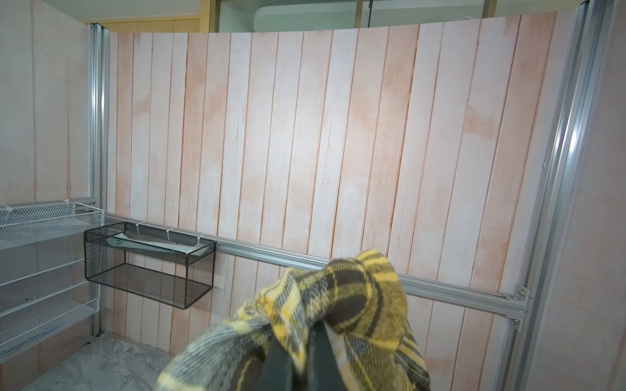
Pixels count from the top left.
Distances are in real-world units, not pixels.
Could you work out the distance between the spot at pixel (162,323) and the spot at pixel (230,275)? Somewhere around 30.4 centimeters.
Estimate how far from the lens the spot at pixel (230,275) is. About 66.9 centimeters.
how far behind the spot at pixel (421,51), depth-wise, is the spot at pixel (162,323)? Around 22.7 centimeters, I think.
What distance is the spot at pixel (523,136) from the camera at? Maybe 46.4 centimeters.
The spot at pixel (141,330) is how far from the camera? About 74.9 centimeters from the camera.
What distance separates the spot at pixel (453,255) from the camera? I'd estimate 51.9 centimeters.
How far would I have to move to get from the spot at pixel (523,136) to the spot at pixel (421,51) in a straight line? My estimate is 27.7 centimeters.
